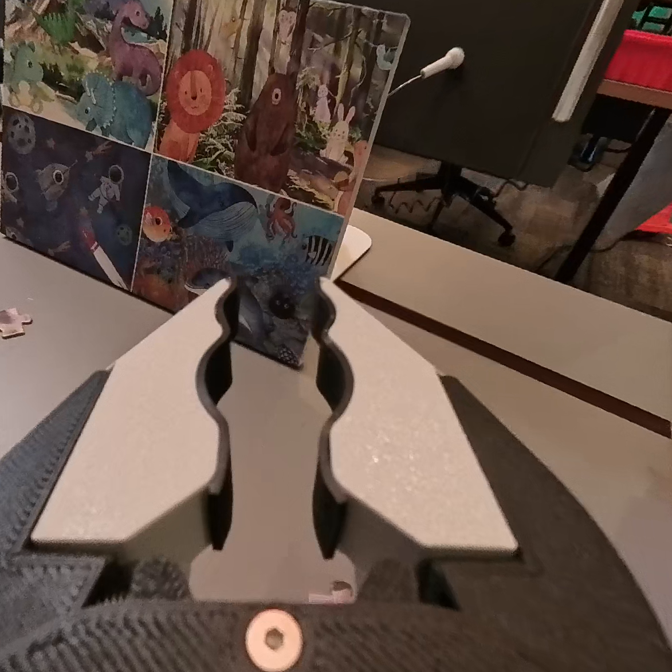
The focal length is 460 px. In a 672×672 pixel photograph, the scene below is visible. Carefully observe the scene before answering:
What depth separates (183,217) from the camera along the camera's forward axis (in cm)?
32.1

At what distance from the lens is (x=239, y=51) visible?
10.87 inches

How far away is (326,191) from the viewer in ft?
0.940

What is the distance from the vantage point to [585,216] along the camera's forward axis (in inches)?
105.25

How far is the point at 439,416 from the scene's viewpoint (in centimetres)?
8.8

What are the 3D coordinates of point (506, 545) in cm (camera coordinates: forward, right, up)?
(6.8, 2.3, -2.8)

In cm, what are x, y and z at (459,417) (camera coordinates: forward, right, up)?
(8.8, 2.1, -1.4)

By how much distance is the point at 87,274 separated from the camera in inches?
14.24

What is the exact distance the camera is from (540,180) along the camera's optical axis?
28.5cm

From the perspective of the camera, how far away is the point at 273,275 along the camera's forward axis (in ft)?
1.028

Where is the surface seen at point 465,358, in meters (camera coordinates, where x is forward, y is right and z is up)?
(0.381, 0.098, -0.016)

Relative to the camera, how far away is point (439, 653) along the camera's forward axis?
5.2 cm
